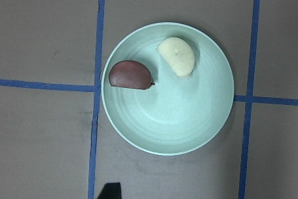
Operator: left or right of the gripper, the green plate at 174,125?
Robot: left
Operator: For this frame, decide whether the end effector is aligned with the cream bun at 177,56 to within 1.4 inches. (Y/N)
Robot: N
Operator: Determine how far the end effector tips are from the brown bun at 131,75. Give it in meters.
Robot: 0.308 meters
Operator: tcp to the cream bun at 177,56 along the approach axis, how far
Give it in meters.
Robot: 0.289 meters
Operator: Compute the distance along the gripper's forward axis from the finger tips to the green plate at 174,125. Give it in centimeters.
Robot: 31.6 centimeters
